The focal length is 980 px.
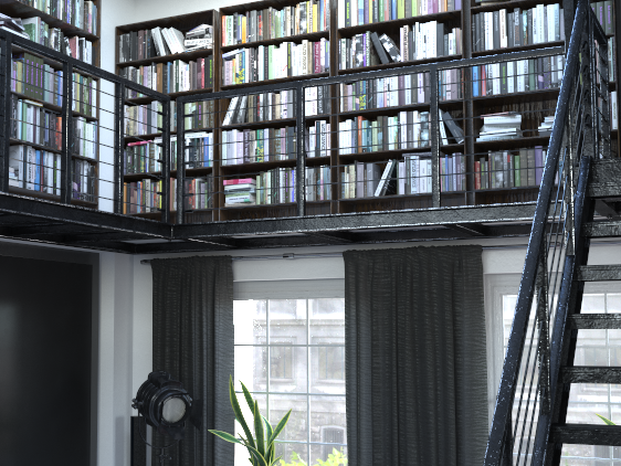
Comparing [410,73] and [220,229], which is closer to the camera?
[410,73]

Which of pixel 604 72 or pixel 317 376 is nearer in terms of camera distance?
pixel 604 72

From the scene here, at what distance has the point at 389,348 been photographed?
255 inches

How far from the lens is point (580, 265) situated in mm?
3598

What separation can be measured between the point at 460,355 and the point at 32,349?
9.29 feet

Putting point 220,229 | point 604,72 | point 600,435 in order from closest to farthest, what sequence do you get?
point 600,435 < point 604,72 < point 220,229

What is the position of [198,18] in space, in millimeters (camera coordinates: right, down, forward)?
(-828, -1583, 7195)

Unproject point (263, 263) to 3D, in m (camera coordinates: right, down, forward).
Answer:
(-0.34, 0.22, 7.00)

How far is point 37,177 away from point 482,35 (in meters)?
2.93

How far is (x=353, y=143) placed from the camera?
6.52 m

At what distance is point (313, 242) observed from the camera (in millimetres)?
6805

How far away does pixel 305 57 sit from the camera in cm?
671

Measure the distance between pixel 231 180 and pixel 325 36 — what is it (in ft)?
3.87

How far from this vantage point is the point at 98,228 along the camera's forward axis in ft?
18.2

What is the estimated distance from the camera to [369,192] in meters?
6.44

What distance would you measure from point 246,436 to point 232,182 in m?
1.78

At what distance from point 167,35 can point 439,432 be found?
3426mm

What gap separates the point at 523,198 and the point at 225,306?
2.19 meters

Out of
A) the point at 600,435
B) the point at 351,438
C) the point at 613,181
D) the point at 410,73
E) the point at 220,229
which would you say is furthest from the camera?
the point at 351,438

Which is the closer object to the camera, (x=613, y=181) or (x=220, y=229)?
(x=613, y=181)

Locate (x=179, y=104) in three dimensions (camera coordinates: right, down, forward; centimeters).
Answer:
(-85, -83, 631)

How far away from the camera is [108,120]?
7.25 meters

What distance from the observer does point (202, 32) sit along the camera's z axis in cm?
707
